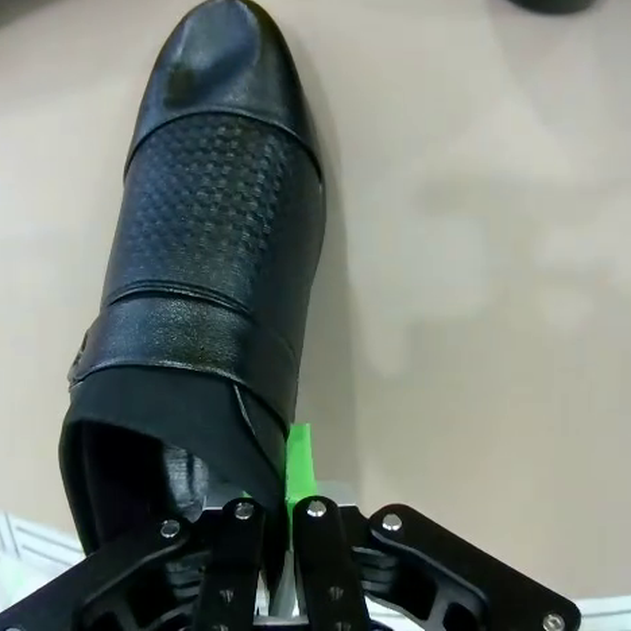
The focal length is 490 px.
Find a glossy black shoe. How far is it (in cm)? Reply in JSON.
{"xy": [185, 371], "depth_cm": 11.5}
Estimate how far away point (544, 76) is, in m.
0.17
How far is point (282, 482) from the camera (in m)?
0.12
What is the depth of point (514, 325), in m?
0.19
